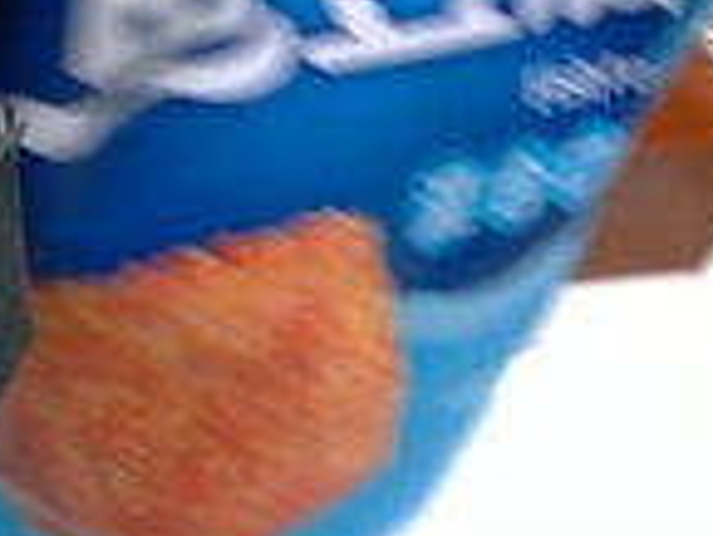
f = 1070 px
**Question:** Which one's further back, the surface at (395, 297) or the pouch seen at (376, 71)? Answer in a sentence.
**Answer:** Between the pouch seen at (376, 71) and the surface at (395, 297), the one that lies farther from the camera is the surface at (395, 297).

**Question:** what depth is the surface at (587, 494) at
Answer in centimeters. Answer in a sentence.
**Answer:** Measured from the camera, the surface at (587, 494) is 26.5 cm away.

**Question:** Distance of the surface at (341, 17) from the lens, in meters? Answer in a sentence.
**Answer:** The distance from the camera to the surface at (341, 17) is 0.138 m.

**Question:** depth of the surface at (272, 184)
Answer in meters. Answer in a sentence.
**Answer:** The distance between the lens and the surface at (272, 184) is 0.150 m.

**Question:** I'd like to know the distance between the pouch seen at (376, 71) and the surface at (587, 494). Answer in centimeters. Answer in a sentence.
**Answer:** Going straight from the pouch seen at (376, 71) to the surface at (587, 494) covers 15.3 cm.

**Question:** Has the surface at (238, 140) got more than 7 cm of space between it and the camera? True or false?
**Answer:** true

